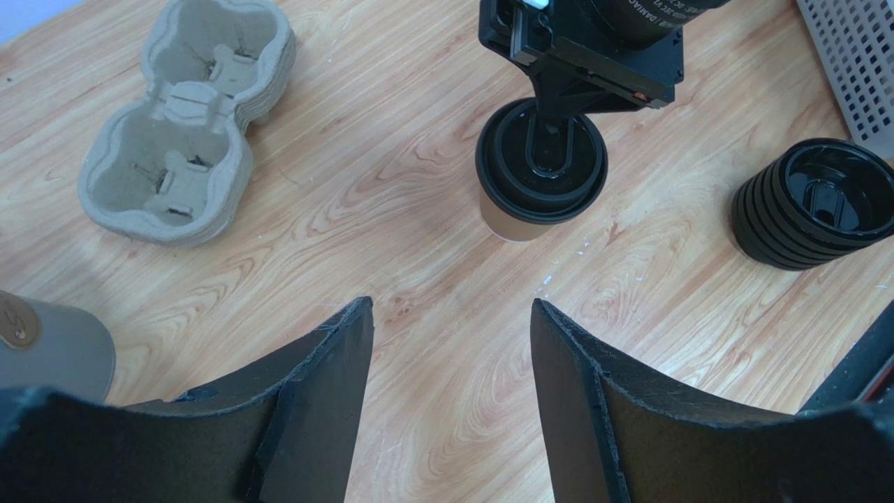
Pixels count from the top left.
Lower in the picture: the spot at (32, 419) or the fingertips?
The spot at (32, 419)

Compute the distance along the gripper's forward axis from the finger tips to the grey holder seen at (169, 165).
Approximately 209 millimetres

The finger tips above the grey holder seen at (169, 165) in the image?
No

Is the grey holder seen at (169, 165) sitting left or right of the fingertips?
Left

